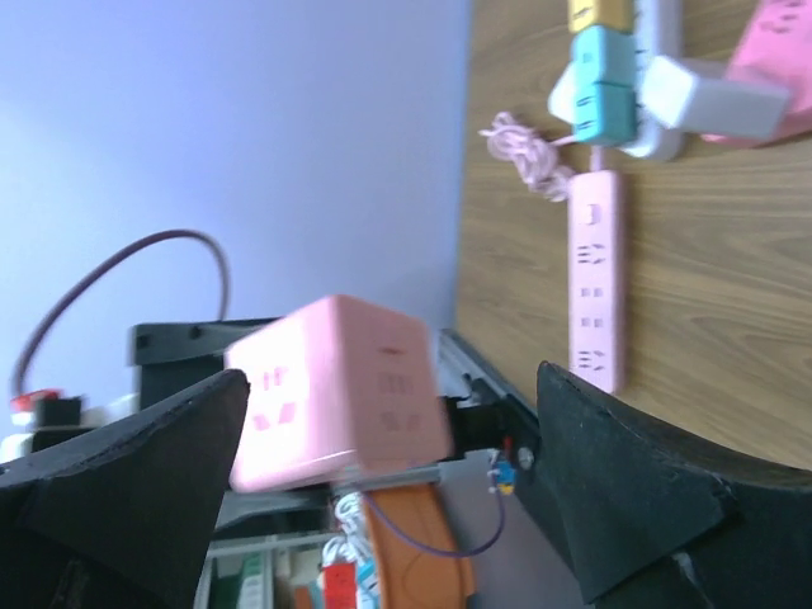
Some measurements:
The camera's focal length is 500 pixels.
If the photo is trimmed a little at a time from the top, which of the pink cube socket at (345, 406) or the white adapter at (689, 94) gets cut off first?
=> the white adapter
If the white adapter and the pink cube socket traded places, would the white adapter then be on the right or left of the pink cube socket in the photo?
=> left
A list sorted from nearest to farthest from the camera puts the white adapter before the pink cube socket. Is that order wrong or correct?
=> wrong
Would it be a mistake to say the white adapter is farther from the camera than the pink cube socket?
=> no
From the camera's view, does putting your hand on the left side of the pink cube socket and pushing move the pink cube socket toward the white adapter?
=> yes
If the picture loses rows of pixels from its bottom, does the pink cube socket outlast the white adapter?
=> no
